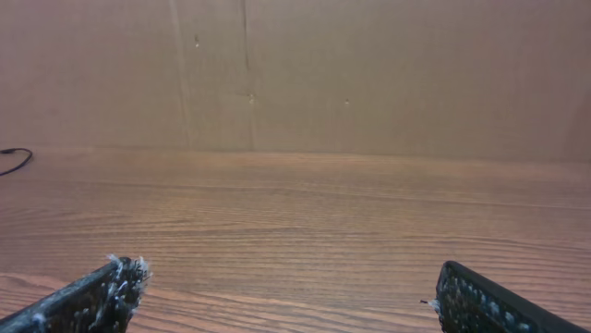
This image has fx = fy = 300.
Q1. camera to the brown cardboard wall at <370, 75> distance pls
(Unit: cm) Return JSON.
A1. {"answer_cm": 56.3}

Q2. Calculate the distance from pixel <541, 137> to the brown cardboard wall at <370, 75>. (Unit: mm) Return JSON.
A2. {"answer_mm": 350}

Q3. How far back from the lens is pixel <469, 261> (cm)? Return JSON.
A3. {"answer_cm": 34.7}

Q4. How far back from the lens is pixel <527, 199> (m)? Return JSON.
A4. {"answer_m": 0.460}

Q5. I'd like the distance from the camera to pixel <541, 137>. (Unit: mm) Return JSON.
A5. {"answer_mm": 569}

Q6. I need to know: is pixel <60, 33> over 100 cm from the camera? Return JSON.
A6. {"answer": false}

